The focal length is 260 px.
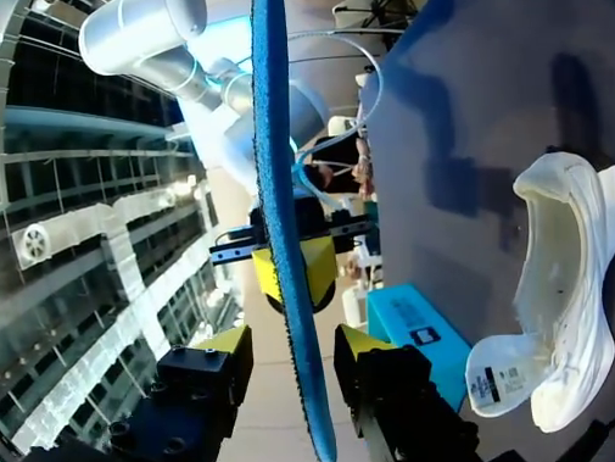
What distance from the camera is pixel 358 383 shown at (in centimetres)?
7.6

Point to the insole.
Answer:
[279,173]

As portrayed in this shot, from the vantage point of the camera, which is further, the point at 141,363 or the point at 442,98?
the point at 141,363

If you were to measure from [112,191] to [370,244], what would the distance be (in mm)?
5079

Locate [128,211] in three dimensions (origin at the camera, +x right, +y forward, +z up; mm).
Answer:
(-3367, 4013, 362)

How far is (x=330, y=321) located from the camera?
2.515 meters

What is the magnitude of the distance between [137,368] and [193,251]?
3.121 meters

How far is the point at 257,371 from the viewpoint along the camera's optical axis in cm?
213.8

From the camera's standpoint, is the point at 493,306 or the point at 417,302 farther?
the point at 417,302

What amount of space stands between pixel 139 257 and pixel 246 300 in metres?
3.362

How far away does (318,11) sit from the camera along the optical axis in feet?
4.573

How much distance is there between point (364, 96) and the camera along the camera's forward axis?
82.8 cm

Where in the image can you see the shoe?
(565, 296)

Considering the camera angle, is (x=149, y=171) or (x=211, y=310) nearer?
(x=149, y=171)

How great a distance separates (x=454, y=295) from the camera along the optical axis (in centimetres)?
45.4

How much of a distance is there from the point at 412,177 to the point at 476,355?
51.2 cm

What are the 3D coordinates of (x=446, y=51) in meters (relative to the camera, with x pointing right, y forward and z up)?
(0.240, 0.311, 0.300)

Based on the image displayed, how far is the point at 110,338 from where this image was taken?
284.2cm

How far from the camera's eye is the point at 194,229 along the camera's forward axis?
6.542 metres
